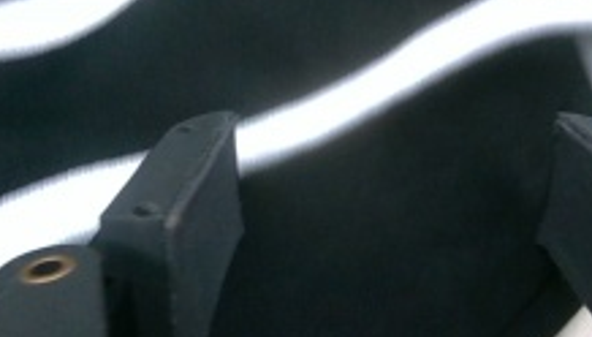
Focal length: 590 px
distance camera the spot at pixel (501, 134)
(Unit: centimeters)
Answer: Approx. 12.5 cm
how far away is the spot at pixel (112, 120) from the spot at pixel (536, 134)
(Unit: centimeters)
Answer: Approx. 9.4 cm
The spot at pixel (460, 332): less than 4.5 cm from camera? Return a boolean.
Answer: False
Could you check if the spot at pixel (536, 134) is closer to the camera than 6 cm? Return a boolean.
Answer: False
How far is the spot at pixel (55, 74) from me, looking through this camera? (Unit: centimeters)
Answer: Approx. 14.0 cm
What is the Euclidean distance between the spot at pixel (31, 31) and the spot at pixel (501, 134)? (Unit: centimeters)
Answer: Approx. 11.3 cm
I want to know how far the spot at pixel (31, 31) is from the camera. (Unit: centimeters)
Answer: Approx. 14.5 cm
